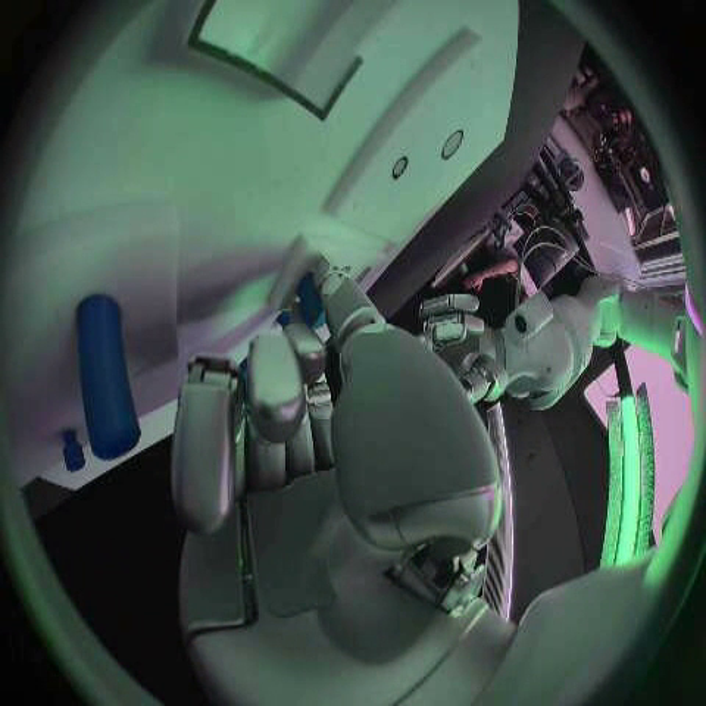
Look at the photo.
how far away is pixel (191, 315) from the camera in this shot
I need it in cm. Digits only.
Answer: 8
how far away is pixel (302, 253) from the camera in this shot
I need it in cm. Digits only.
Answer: 10
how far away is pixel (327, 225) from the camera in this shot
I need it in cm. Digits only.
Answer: 11
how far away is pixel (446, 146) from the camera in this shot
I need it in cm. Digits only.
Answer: 9
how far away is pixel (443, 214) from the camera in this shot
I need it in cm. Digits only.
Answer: 21
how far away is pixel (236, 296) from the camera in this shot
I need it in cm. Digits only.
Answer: 10
